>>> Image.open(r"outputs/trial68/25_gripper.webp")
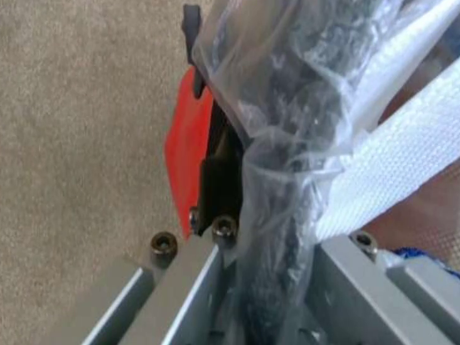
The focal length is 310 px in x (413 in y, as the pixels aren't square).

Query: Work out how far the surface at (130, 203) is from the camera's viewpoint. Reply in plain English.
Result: Somewhere near 39.3 centimetres.
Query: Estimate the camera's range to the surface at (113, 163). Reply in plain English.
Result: Roughly 38.9 centimetres from the viewpoint.
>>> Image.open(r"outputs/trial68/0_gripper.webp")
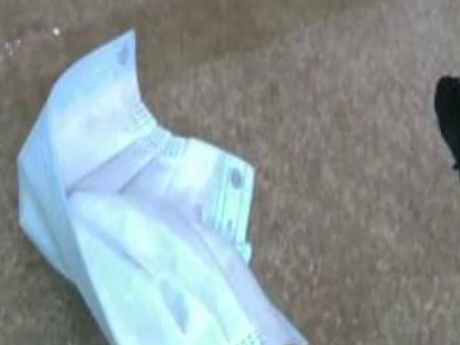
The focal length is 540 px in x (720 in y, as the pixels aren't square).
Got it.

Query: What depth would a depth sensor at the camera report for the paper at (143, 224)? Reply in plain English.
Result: I'd say 20.1 centimetres.
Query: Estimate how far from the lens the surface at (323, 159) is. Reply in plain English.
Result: Roughly 30.2 centimetres.
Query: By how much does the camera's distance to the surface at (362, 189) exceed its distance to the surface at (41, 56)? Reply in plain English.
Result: The surface at (362, 189) sits 4.9 centimetres further back.
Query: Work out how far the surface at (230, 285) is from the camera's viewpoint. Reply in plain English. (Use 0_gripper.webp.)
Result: The depth is 20.6 centimetres.
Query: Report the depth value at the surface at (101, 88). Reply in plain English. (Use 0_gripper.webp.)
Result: Approximately 23.2 centimetres.
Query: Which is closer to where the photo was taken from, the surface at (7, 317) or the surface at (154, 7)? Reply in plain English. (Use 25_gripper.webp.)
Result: I'd say the surface at (7, 317).
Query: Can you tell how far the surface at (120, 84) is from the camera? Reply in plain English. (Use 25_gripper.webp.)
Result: I'd say 39.9 centimetres.
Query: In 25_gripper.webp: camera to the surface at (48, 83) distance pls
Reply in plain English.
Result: 36.9 centimetres from the camera.
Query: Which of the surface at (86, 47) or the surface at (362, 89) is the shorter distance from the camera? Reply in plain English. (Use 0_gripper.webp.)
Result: It's the surface at (86, 47).
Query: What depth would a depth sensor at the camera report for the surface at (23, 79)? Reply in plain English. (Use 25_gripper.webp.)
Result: Maybe 36.0 centimetres.
